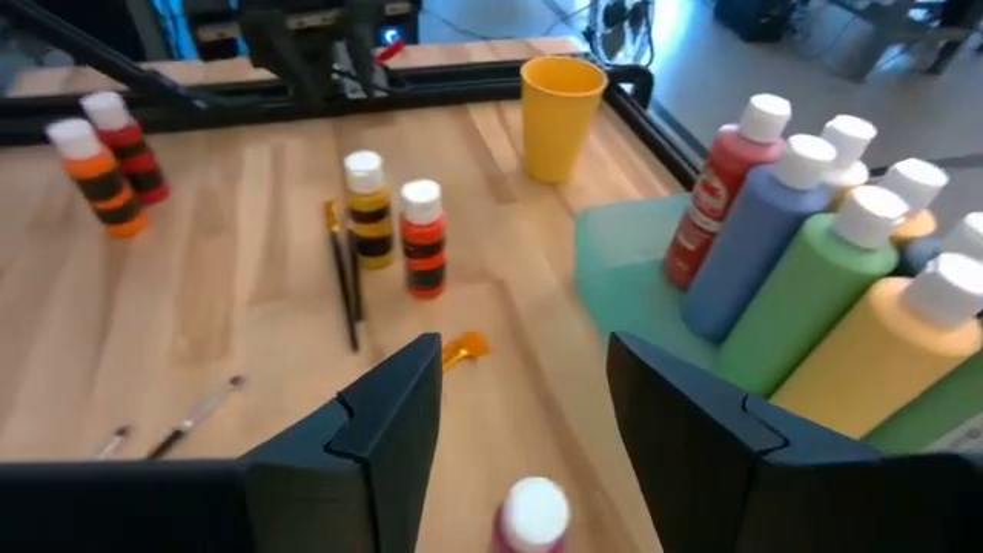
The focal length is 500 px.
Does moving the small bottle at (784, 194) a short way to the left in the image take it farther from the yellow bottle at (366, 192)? no
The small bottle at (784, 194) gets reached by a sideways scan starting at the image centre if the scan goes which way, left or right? right
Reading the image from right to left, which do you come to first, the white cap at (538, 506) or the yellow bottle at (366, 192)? the white cap
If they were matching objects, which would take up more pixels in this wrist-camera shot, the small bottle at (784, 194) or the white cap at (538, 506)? the white cap
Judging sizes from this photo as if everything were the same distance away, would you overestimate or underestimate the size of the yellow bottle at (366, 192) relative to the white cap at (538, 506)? underestimate
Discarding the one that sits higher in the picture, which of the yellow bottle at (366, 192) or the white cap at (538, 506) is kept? the white cap
